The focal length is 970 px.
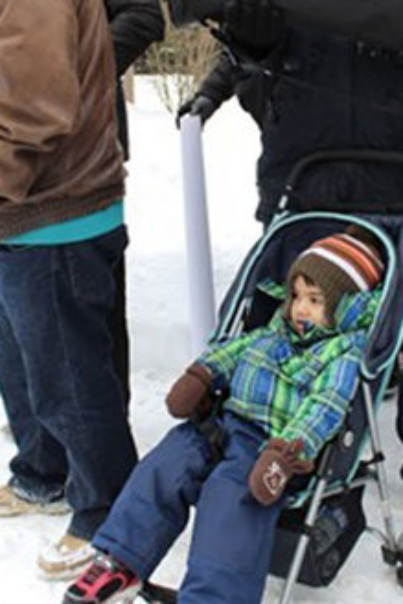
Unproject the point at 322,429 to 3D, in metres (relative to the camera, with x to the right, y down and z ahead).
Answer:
(0.30, 0.31, 2.41)

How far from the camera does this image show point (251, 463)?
249 cm

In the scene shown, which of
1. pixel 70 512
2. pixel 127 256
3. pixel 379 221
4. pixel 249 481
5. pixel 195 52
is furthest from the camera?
pixel 195 52

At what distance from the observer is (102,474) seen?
3.01m

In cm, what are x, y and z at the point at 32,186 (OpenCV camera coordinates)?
(-47, -32, 271)

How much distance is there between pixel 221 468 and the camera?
2.48 metres

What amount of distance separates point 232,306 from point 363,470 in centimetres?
60

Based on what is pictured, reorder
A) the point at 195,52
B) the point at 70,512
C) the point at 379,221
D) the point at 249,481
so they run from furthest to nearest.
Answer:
the point at 195,52 → the point at 70,512 → the point at 379,221 → the point at 249,481

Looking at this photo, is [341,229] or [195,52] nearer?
[341,229]

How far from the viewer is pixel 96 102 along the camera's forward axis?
2.75 meters

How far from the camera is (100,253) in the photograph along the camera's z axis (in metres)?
2.89

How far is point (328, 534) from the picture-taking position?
2640 mm

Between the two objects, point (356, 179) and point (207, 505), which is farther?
point (356, 179)

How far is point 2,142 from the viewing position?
2.53 m

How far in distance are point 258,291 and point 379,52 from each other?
79cm

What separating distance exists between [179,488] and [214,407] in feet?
0.89

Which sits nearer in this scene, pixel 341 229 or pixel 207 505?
pixel 207 505

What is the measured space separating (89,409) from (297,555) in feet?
2.69

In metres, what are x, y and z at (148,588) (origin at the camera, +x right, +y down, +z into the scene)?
(-0.13, 0.72, 2.53)

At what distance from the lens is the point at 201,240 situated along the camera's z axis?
341 centimetres

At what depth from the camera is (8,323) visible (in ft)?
10.3

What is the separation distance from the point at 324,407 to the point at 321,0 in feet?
3.58

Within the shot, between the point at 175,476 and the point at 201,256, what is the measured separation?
1.10m
